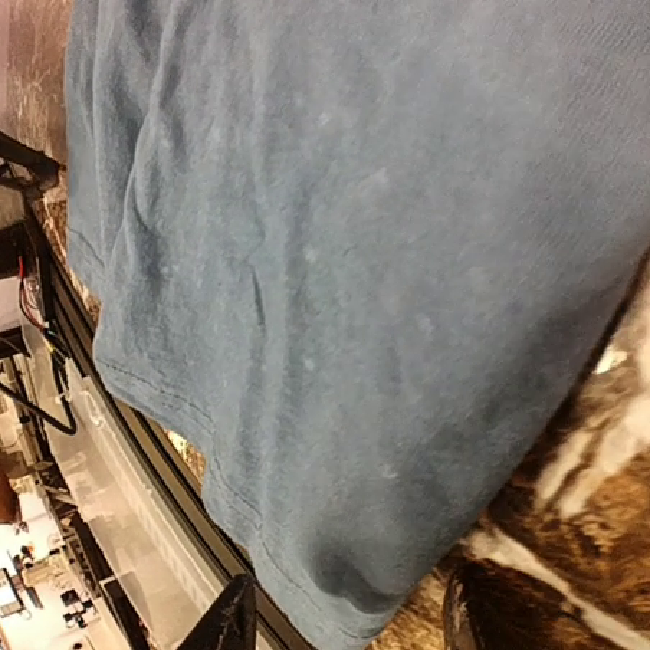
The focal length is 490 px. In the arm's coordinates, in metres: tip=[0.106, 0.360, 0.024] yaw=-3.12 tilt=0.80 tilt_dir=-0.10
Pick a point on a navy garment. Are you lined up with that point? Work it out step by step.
Navy garment: at (364, 222)
Where the gripper would land if it went straight down: (369, 583)
Offset right in the picture ≈ -0.004 m
Offset up in the picture ≈ 0.073 m
Picture right, in the arm's axes = (cos(yaw), sin(yaw)) = (cos(-3.12), sin(-3.12)) = (-1.000, -0.022)
Picture up, in the arm's axes = (-sin(yaw), cos(yaw)) = (0.022, -1.000)
Move = offset right · picture right + offset up · picture up = -0.004 · (-1.000, -0.022) + 0.073 · (0.022, -1.000) = (0.006, -0.073) m
New position = tip + move = (0.106, 0.360) + (0.006, -0.073) = (0.112, 0.287) m
Distance to move = √(0.006² + (-0.073)²) = 0.073 m
Lined up (within 0.02 m)? 0.073 ≥ 0.02, so no
